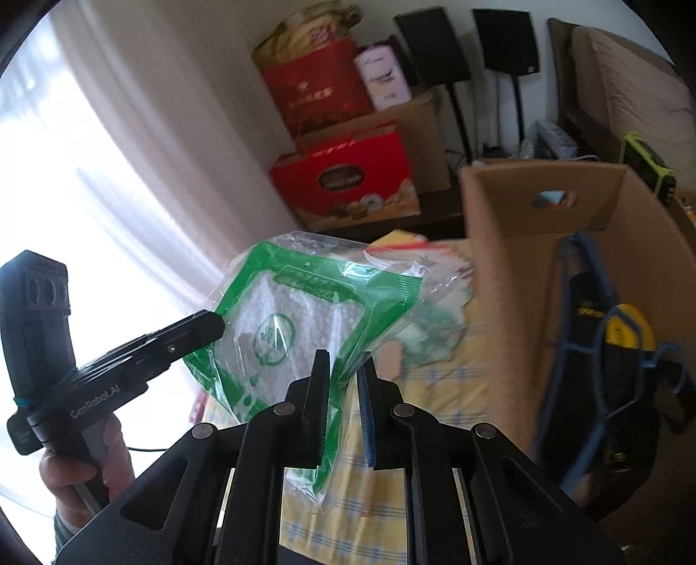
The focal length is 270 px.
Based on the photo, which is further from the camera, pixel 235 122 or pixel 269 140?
pixel 269 140

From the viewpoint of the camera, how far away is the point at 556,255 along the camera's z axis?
0.827 ft

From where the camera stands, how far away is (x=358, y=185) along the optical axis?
2.011 ft

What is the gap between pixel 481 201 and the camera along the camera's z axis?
0.205m

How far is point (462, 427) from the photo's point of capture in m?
0.204

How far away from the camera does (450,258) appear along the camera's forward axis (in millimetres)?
317

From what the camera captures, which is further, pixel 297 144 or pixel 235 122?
pixel 297 144

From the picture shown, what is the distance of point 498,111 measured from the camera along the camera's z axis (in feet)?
2.258

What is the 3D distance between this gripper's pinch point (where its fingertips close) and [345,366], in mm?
8

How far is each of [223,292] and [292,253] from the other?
0.196ft

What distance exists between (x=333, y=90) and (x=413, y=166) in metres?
0.283

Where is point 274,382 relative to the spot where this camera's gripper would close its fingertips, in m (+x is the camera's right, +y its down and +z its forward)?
(-0.037, 0.014, 0.007)

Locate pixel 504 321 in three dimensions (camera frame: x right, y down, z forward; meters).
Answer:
(0.100, 0.020, 0.142)

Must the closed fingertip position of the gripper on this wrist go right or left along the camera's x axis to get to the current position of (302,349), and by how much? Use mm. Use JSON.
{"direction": "left", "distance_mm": 21}

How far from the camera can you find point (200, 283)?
452 mm

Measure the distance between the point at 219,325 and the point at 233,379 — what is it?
36 millimetres

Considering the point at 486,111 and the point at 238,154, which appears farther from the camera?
the point at 486,111

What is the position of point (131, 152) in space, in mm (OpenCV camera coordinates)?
(-299, -194, 256)

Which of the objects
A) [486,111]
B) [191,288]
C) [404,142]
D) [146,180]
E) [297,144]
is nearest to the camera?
[146,180]

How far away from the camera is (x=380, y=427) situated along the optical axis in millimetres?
72

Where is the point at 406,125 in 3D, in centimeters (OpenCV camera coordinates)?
(15.7, -38.9, 54.0)

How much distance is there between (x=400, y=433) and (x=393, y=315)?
0.189 feet

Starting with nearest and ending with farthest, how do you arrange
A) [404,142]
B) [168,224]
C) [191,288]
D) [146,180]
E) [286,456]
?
1. [286,456]
2. [146,180]
3. [168,224]
4. [191,288]
5. [404,142]

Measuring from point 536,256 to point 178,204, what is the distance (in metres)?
0.503

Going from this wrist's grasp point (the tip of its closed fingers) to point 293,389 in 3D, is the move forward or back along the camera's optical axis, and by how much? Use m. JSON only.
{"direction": "back", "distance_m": 0.040}

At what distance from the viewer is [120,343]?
380mm

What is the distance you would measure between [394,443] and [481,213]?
0.645 ft
